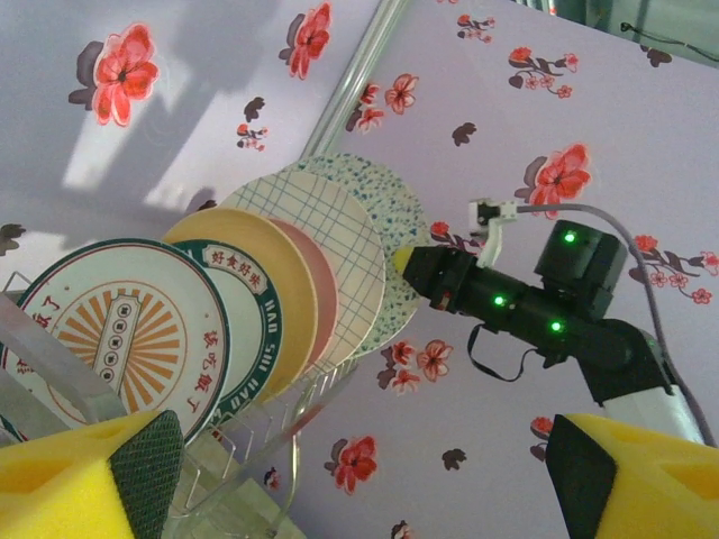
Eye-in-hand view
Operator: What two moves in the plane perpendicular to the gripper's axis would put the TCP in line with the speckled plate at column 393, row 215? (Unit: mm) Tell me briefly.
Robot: Move 31 millimeters to the right and 126 millimeters down.
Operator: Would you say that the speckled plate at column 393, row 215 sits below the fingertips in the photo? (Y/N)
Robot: N.
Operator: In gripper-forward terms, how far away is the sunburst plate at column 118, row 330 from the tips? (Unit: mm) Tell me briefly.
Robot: 205 millimeters ahead.
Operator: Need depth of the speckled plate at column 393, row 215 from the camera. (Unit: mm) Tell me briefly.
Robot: Depth: 521 millimeters.
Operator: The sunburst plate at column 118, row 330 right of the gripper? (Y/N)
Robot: N
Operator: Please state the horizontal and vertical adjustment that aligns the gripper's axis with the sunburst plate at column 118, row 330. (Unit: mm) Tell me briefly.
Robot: It's 195 millimeters to the left and 138 millimeters down.
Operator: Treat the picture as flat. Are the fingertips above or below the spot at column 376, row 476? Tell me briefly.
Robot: The fingertips appear above the spot at column 376, row 476 in the picture.
